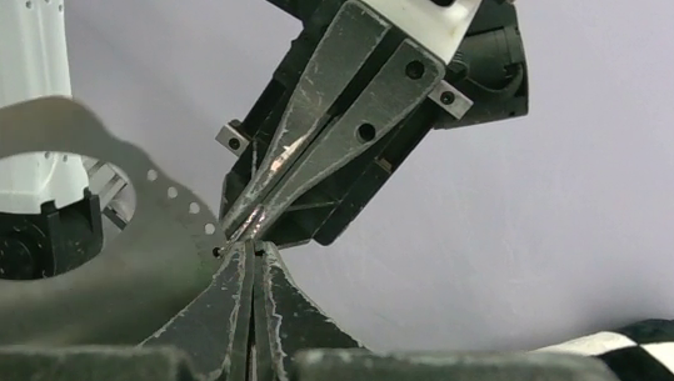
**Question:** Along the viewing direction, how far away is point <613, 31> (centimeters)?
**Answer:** 64.4 centimeters

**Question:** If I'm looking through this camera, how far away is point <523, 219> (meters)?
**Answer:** 0.754 meters

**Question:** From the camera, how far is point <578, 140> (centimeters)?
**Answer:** 70.5 centimeters

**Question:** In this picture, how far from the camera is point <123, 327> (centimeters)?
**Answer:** 17.8 centimeters

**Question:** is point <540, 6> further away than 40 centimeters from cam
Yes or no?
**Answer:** yes

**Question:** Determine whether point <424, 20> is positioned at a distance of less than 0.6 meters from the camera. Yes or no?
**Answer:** yes

